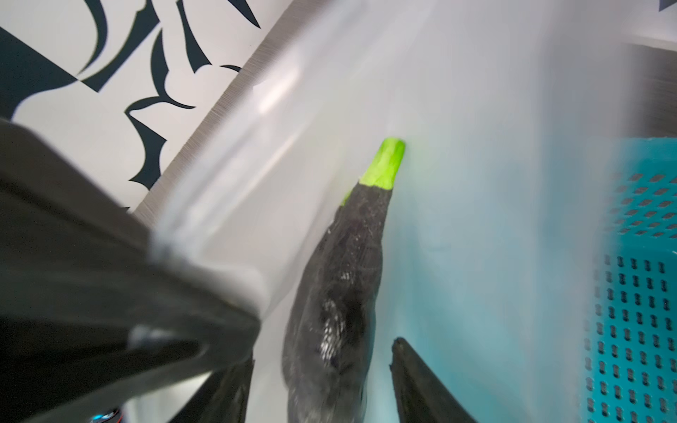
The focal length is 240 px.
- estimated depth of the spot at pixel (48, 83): 14 inches
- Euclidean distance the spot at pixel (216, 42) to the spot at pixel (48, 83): 11 inches
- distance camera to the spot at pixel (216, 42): 20 inches
